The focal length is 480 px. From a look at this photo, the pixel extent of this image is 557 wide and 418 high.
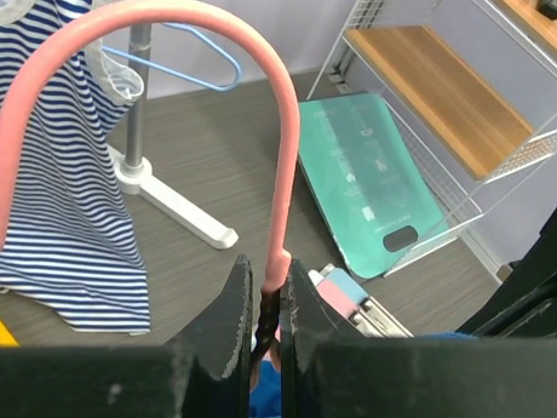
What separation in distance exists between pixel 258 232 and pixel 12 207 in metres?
0.341

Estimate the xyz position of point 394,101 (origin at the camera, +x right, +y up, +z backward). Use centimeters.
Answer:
(22.5, 21.0, -92.1)

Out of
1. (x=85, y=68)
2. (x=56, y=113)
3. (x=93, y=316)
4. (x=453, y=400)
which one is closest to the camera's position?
(x=453, y=400)

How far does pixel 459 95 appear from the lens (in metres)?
0.680

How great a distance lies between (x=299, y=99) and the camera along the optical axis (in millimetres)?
985

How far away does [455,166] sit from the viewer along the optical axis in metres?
0.856

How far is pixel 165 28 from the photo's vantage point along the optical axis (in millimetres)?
753

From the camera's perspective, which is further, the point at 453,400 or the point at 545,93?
the point at 545,93

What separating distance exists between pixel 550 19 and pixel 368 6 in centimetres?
28.4

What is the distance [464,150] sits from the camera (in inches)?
23.58

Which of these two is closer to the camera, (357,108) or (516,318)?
(516,318)

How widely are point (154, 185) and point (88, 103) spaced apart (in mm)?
315

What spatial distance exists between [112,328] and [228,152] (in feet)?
1.189

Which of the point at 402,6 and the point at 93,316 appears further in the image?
the point at 402,6

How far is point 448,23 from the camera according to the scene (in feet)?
2.667

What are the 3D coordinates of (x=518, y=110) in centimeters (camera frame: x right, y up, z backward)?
(39.3, 16.0, -76.7)

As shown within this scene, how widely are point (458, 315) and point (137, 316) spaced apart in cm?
50.2

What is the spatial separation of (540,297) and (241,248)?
0.533m

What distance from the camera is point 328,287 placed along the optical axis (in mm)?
687

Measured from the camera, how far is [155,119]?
81.4cm

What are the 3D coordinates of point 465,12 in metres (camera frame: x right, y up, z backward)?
(0.313, 0.328, -0.785)

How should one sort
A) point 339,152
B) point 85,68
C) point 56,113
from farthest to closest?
point 339,152
point 56,113
point 85,68

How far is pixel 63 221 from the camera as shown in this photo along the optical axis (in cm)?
56.2
